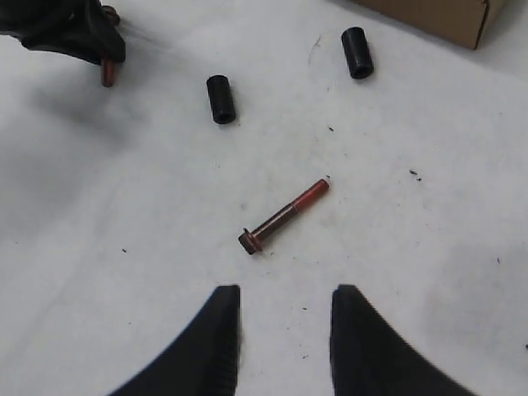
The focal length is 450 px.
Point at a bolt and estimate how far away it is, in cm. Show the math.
Pixel: (252, 240)
Edges: (243, 246), (324, 193)
Size in the image = sqrt((324 - 243)^2 + (246 - 193)^2) = 97 px
Actual size: about 7.0 cm
Depth = focal length * actual size / size in the image = 450 * 7.0 / 97 = 32.5 cm
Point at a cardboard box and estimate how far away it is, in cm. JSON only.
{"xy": [459, 22], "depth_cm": 31.6}
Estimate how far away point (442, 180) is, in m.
0.314
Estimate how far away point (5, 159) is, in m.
0.390
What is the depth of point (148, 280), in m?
0.332
